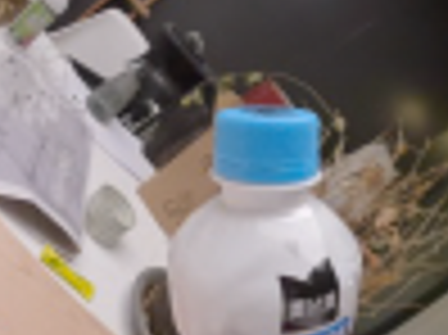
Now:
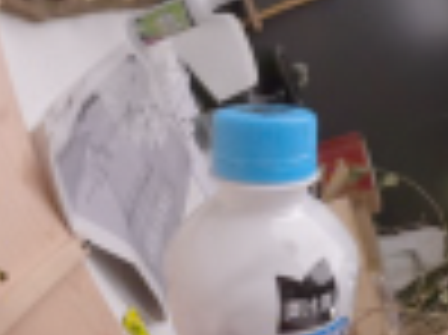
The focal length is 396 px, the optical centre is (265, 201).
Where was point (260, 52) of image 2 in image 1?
[151, 34]
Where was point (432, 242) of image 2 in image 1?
[376, 157]
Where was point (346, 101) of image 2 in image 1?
[250, 54]
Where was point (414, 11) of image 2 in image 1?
out of view
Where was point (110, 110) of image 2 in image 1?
out of view
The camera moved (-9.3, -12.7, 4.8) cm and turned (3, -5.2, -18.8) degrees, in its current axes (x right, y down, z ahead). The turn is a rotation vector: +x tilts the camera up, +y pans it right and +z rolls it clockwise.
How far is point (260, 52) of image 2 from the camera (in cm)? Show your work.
Match in image 1: (151, 34)
Lens distortion: too large to triangulate
Estimated depth ≈ 223.5 cm
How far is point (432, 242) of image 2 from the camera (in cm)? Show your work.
Match in image 1: (376, 157)
Lens distortion: too large to triangulate
Estimated depth ≈ 218.4 cm
